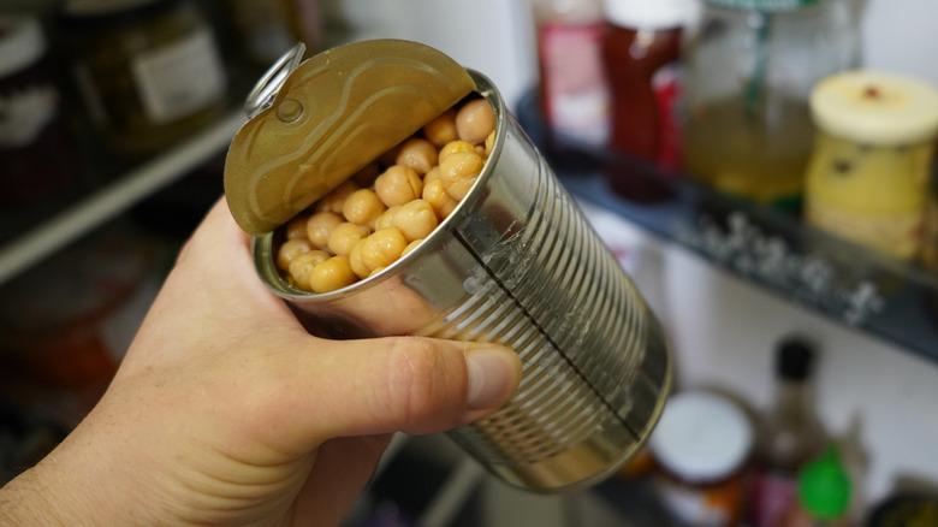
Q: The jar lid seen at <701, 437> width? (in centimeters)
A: 5.5 centimeters
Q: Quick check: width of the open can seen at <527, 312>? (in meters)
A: 0.068 meters
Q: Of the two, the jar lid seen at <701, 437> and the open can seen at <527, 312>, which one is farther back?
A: the jar lid
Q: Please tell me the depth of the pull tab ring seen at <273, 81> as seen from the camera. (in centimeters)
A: 30.9 centimeters
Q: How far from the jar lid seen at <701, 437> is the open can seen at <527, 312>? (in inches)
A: 13.1 inches
